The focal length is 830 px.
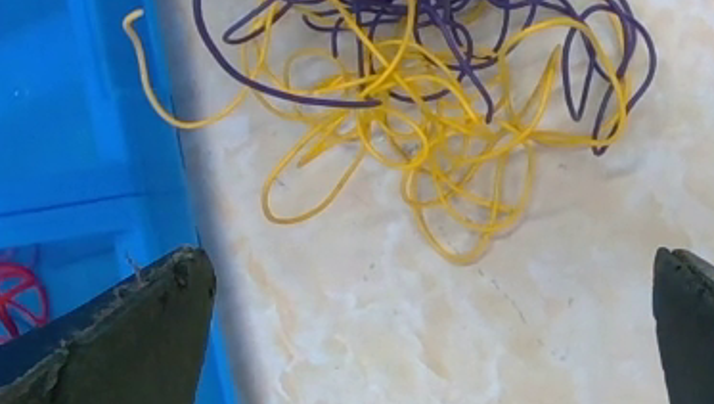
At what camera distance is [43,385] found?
0.297 ft

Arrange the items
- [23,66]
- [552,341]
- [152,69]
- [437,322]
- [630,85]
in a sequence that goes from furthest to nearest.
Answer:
[23,66] → [152,69] → [437,322] → [552,341] → [630,85]

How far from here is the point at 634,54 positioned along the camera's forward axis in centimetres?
27.9

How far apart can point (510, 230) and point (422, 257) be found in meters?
0.038

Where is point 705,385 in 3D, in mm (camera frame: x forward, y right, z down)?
(117, 51, 27)

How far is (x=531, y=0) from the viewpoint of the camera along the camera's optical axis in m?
0.295

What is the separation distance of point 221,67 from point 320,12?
60mm

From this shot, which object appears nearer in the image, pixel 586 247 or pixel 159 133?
pixel 586 247

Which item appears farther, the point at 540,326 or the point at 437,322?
the point at 437,322

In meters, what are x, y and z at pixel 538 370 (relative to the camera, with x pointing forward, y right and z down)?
(0.304, 0.068, 0.062)

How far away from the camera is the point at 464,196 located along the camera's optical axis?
0.314 metres

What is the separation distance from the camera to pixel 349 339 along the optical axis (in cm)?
34.4

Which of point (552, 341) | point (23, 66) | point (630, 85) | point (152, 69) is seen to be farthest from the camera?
point (23, 66)

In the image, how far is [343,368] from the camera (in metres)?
0.346

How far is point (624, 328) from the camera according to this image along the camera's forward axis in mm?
287

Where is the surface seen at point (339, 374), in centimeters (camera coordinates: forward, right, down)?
(34.7, -0.6, 7.1)

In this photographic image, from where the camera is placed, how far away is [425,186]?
1.058 feet

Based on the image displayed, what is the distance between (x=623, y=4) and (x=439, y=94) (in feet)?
0.249

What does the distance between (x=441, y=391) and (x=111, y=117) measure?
0.544ft

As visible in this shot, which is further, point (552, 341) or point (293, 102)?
point (293, 102)

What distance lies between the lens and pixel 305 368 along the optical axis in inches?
14.02

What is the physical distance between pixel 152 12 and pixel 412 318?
16.9cm

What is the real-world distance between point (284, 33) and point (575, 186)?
140mm
